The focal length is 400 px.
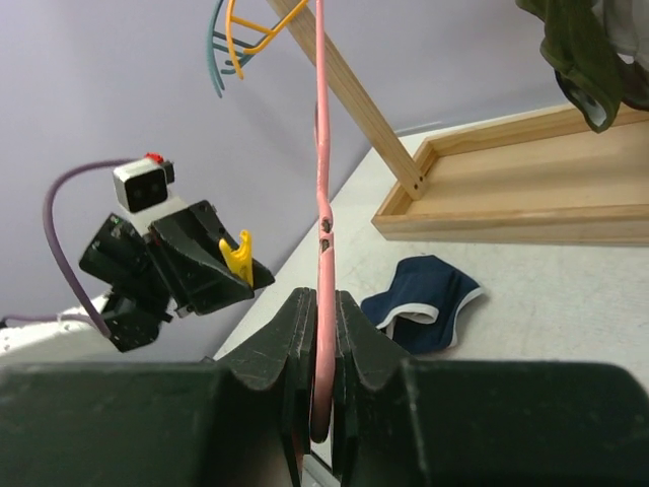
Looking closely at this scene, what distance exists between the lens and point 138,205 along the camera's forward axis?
1.224 ft

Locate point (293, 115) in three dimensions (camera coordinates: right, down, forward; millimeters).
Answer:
(-71, -309, 972)

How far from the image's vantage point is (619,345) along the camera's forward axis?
388 mm

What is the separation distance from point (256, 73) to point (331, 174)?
30.1 cm

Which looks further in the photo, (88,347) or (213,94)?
(213,94)

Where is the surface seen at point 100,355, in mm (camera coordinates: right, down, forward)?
(-274, 140, 489)

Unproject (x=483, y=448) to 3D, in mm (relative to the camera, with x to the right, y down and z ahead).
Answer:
(12, 15, 29)

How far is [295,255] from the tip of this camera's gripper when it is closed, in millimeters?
809

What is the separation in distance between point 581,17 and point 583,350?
311 mm

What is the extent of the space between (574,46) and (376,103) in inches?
29.16

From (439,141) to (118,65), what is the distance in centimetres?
64.0

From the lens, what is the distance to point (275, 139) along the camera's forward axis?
0.947m

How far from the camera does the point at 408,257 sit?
68.6cm

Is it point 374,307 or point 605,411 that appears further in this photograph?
point 374,307

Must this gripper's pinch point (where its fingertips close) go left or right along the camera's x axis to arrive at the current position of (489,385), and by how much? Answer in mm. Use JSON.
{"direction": "right", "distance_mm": 16}

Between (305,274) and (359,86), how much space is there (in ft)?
1.305

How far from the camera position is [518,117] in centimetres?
66.2

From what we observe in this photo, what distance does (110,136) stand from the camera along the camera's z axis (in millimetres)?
754

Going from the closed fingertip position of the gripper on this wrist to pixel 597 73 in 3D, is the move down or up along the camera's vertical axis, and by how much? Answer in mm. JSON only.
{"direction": "up", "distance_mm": 163}

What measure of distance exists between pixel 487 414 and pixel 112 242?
1.451 ft

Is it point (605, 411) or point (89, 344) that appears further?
point (89, 344)

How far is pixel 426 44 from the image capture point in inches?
31.93

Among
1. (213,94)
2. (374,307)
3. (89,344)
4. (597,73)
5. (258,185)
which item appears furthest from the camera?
(258,185)

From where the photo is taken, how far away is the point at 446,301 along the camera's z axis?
0.527 metres

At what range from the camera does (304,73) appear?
0.983 meters

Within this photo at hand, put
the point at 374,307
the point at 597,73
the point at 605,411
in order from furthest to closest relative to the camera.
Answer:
the point at 374,307 > the point at 597,73 > the point at 605,411

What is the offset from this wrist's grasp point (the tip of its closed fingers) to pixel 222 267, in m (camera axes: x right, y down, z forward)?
(-0.083, 0.003, 0.196)
